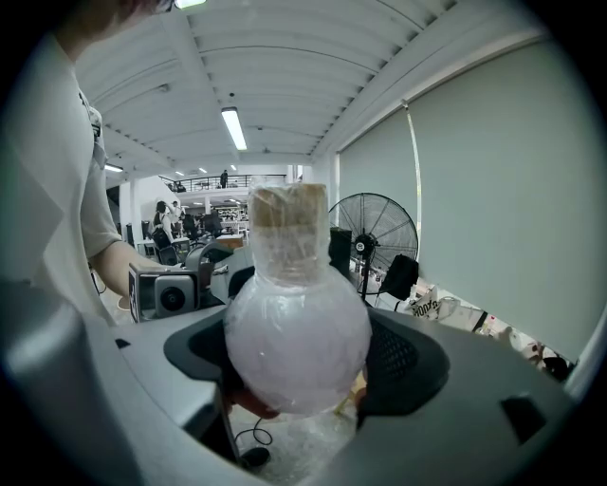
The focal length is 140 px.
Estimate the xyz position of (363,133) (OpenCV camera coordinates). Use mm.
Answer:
(980, -1751, 1928)

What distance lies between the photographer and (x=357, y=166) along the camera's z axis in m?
2.332

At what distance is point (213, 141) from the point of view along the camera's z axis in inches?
101.24

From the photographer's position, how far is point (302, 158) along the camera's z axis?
153.63 inches

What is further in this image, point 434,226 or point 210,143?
point 210,143

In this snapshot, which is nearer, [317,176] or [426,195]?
[426,195]

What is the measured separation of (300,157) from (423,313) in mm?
4412

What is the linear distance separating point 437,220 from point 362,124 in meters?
1.788

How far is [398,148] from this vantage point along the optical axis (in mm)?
1406

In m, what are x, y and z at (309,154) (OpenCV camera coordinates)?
(0.183, -2.561, 3.887)

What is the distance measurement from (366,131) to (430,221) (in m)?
1.706

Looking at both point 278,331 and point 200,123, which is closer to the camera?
point 278,331

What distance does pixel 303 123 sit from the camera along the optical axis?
232.9 centimetres

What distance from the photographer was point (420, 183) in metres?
1.239

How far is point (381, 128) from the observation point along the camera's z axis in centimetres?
157.6

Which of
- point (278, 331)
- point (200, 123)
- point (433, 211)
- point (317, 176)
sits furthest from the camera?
point (317, 176)

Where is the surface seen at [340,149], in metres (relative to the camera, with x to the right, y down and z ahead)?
(0.781, -1.906, 2.666)

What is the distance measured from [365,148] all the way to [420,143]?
1053mm

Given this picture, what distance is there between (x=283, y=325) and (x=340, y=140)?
3.197 meters

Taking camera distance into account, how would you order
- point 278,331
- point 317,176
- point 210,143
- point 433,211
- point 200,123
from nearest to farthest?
point 278,331 → point 433,211 → point 200,123 → point 210,143 → point 317,176

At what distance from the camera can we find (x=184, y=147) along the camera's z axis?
8.040ft

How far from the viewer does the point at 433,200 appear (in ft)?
3.681

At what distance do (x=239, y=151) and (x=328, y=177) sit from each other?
2.441 metres
